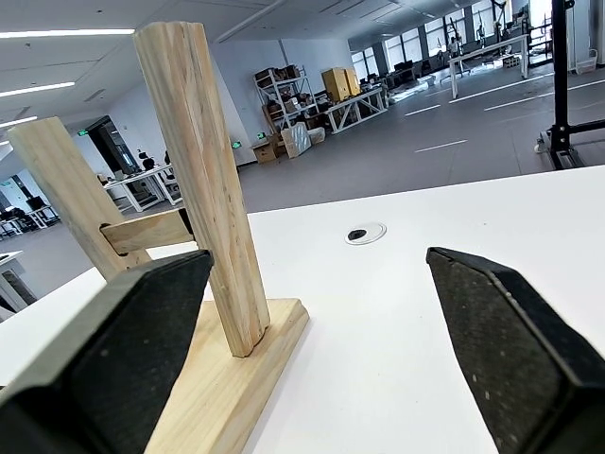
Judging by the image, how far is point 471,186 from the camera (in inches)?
16.21

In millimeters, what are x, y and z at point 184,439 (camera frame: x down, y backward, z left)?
(118, -170, 77)

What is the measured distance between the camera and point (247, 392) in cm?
19.5

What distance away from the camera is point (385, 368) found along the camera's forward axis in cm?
20.8

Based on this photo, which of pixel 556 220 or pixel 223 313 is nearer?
pixel 223 313

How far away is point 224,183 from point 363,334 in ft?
0.535

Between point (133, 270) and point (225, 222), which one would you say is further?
point (225, 222)

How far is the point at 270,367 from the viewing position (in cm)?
22.1

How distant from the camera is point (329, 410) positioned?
0.194 m

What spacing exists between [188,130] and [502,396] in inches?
6.82

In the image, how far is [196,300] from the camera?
0.083 meters

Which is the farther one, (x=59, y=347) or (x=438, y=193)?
(x=438, y=193)

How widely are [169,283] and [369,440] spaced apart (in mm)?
163

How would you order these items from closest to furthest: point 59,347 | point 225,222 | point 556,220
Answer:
point 59,347 < point 225,222 < point 556,220

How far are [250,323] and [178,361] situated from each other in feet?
0.481

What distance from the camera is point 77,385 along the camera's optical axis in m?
0.047

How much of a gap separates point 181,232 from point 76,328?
16.4 centimetres

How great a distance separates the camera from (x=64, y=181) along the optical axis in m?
0.218

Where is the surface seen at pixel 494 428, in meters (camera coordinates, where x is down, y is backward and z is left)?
(0.042, -0.064, -0.040)

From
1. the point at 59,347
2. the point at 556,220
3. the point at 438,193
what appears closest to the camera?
the point at 59,347

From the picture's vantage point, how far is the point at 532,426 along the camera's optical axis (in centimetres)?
5.2

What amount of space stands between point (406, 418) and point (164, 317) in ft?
0.547

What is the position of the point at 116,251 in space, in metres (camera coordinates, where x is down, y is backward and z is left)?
(0.009, -0.246, 0.168)
